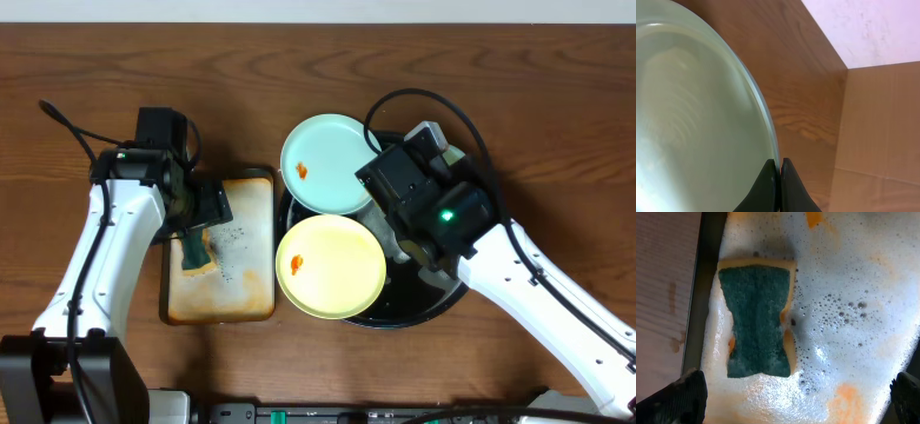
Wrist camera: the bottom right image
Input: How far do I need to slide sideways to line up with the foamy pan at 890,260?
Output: 7.2 centimetres to the right
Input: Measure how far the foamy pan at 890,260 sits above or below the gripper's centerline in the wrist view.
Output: 2.3 centimetres up
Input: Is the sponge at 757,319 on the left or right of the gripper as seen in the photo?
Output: Left
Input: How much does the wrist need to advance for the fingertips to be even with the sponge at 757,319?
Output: 7.5 centimetres
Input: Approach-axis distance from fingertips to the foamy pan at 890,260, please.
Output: 10.6 centimetres
